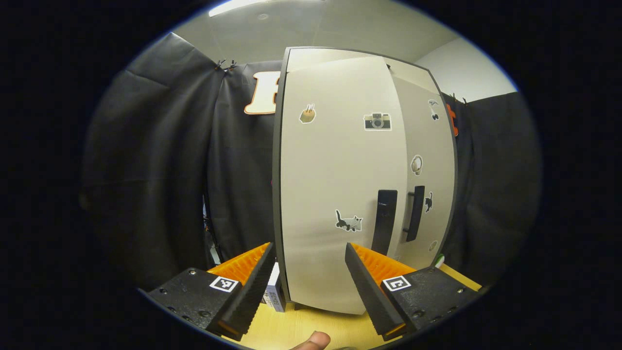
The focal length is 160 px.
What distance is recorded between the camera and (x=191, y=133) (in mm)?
481

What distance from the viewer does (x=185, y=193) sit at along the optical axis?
1.524 feet

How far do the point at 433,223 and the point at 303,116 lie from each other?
42.2 cm

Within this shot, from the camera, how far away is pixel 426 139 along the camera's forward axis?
26.9cm

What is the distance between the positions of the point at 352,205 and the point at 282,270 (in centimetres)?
29.1

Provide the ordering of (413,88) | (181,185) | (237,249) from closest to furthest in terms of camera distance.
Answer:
(413,88) < (181,185) < (237,249)

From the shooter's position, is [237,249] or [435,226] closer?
[435,226]

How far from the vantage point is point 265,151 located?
0.670m

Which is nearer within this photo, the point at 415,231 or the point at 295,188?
the point at 415,231

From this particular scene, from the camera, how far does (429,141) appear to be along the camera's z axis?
0.885 feet

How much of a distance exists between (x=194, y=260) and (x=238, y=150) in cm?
61.7

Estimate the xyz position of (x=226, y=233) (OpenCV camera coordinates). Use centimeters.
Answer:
(-42.2, 31.5, 65.3)

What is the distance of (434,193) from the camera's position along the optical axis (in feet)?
0.906

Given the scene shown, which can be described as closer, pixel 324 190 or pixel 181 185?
pixel 324 190

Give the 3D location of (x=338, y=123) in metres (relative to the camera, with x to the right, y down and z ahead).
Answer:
(0.052, -0.111, 0.262)

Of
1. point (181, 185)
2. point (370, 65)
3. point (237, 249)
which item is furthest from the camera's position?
point (237, 249)

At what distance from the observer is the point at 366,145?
0.242 m

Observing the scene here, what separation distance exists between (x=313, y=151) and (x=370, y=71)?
0.219m

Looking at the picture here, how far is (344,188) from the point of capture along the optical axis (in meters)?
0.266

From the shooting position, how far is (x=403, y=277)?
62mm

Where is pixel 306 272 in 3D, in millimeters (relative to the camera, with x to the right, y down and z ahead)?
(-9, 267, 317)

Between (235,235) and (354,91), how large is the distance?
81.6 centimetres

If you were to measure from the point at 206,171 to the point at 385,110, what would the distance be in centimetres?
73.3
